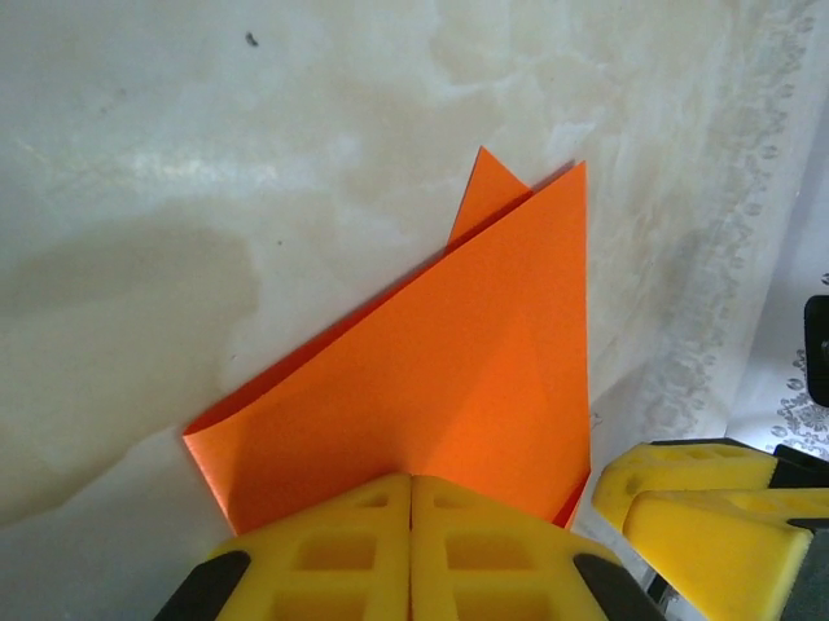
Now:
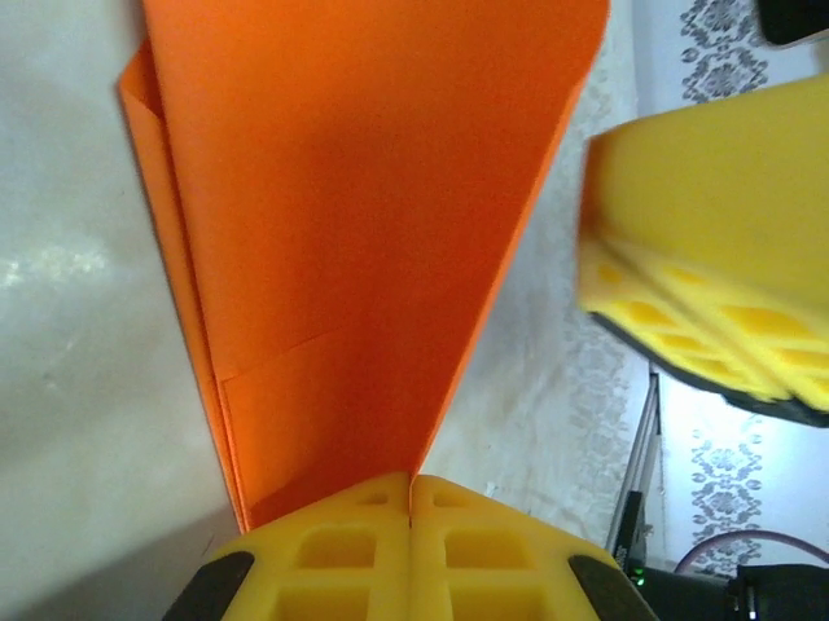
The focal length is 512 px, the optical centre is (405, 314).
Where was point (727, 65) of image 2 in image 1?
out of view
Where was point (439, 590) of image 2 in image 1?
on the gripper
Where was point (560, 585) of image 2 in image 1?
on the gripper
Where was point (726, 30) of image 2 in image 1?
out of view
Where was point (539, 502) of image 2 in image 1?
hidden
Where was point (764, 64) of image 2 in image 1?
out of view
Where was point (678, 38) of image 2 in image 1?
out of view
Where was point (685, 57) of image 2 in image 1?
out of view
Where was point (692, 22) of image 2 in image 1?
out of view
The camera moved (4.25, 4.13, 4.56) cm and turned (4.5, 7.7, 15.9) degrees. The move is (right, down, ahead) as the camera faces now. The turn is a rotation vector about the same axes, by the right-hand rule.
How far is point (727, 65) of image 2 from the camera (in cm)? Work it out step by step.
Match in image 1: out of view, so can't triangulate
Depth ≈ 48.7 cm
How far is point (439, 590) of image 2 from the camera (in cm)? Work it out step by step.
Match in image 1: it moves with the camera, so can't triangulate
Depth ≈ 5.7 cm
